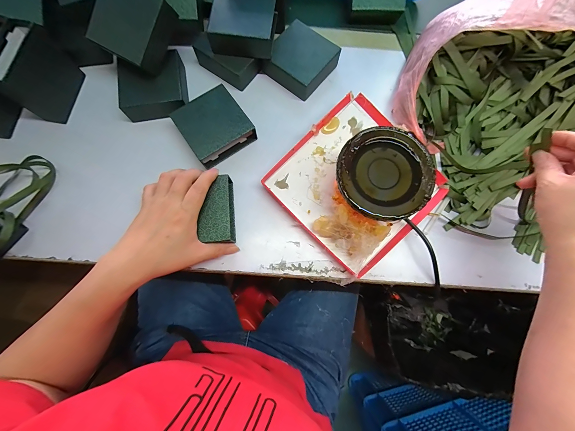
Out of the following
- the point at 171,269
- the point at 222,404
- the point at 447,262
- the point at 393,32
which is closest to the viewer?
the point at 222,404

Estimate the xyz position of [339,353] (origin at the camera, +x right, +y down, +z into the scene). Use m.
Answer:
(0.098, 0.259, 0.460)

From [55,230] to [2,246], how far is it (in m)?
0.074

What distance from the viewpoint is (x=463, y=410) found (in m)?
0.642

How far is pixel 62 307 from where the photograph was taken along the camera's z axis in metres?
0.273

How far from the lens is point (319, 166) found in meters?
0.371

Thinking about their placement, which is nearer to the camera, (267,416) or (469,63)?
(267,416)

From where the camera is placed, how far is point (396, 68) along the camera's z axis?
1.437 ft

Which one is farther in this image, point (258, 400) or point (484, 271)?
point (484, 271)

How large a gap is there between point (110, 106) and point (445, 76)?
50.8 centimetres

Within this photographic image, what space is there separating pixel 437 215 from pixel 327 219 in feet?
0.548

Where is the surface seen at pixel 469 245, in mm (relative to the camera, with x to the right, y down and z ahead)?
(265, 43, 357)

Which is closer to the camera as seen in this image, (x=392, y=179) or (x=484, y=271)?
(x=392, y=179)

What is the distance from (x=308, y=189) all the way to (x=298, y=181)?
1.9 cm

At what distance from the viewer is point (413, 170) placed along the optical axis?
0.300 m

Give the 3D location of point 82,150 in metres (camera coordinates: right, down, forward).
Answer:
(-0.323, -0.102, 0.387)

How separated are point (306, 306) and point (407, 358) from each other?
1.940 ft

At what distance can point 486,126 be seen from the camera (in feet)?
1.238

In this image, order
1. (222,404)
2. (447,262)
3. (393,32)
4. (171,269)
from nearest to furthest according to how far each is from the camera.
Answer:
(222,404)
(171,269)
(447,262)
(393,32)

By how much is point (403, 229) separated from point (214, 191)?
0.893 ft

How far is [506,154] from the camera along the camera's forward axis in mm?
368

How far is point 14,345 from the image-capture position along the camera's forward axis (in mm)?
270

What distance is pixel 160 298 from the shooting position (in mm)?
468
